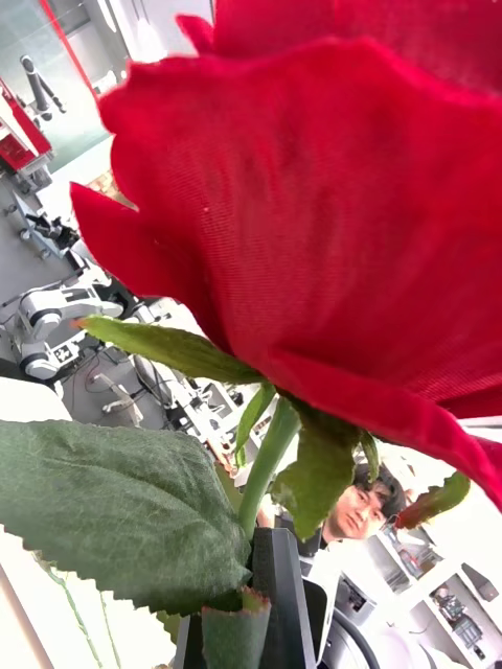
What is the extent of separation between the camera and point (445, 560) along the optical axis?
16.990ft

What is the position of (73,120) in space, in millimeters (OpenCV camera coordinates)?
(-2693, -3303, 6254)

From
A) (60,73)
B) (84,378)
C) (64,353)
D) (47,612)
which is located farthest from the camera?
(60,73)

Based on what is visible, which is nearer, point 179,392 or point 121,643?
point 121,643

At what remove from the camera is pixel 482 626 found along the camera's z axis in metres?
4.721

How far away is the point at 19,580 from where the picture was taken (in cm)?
47.8

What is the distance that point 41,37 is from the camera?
590.6 cm

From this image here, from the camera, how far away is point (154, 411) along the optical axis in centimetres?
431.2

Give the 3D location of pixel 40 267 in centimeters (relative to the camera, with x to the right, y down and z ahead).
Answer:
(-224.6, -73.1, 439.6)

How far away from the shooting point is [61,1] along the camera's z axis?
19.915 ft

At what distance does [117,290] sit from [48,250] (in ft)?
11.599

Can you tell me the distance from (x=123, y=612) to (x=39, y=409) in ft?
1.363

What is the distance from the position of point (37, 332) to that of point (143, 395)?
254.7cm

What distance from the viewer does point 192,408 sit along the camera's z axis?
2.799m

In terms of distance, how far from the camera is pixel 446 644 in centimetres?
469.5

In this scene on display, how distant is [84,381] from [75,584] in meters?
3.167

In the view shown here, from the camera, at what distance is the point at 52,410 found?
2.929ft

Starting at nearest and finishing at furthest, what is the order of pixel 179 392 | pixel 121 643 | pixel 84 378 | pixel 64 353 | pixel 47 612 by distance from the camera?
pixel 47 612 → pixel 121 643 → pixel 64 353 → pixel 179 392 → pixel 84 378

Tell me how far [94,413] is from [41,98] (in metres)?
4.489

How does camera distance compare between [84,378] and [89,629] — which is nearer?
[89,629]

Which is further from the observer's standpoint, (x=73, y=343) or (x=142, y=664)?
(x=73, y=343)

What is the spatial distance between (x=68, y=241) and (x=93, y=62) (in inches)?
245.58

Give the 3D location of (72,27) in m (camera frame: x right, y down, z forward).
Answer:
(-2.711, -4.741, 6.246)
